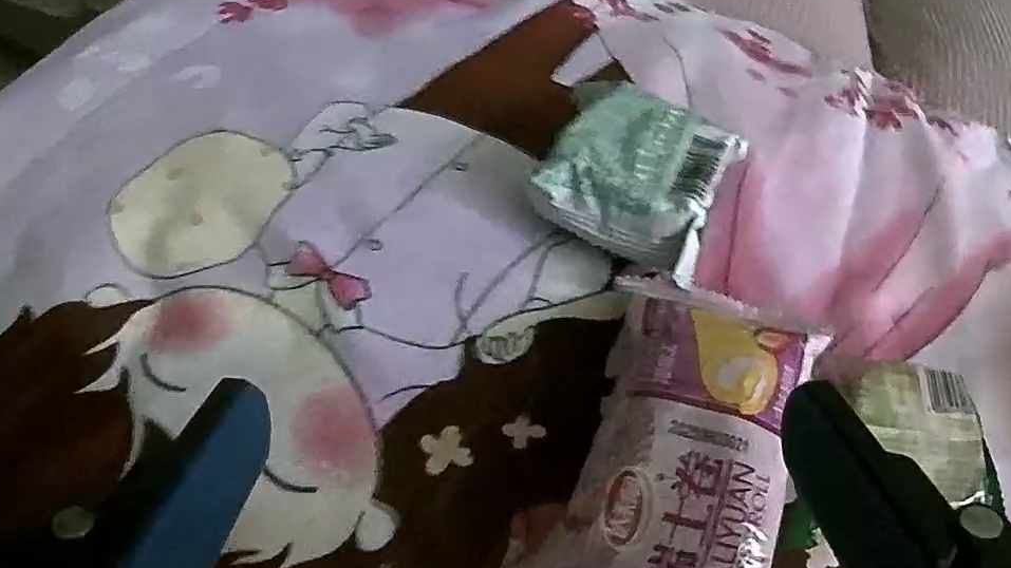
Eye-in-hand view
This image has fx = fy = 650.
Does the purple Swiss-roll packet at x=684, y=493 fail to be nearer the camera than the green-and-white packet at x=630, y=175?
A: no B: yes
A
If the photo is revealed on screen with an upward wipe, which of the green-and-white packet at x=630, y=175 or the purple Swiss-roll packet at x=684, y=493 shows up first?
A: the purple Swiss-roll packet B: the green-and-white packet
A
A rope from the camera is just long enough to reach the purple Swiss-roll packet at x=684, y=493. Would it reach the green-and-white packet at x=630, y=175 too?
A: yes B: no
B
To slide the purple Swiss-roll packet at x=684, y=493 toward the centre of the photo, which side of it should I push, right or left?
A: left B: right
B
